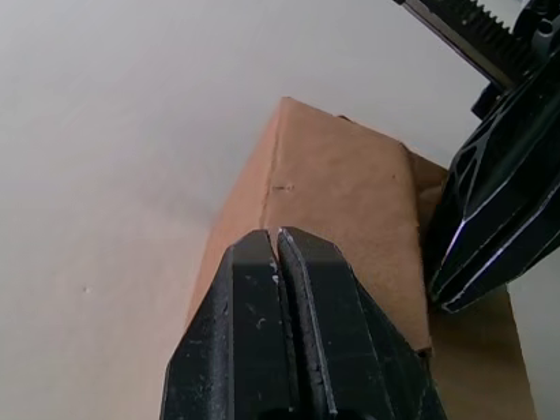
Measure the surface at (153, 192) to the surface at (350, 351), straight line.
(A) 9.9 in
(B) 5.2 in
B

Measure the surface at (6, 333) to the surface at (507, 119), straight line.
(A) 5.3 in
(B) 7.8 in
A

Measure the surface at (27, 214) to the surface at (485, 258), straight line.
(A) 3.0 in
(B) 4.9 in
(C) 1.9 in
B

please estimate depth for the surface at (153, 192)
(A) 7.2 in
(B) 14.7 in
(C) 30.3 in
A

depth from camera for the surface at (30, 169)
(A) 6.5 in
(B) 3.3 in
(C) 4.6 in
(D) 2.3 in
A

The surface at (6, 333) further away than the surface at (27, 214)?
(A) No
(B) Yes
A

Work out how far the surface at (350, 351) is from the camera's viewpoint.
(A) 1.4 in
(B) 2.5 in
B

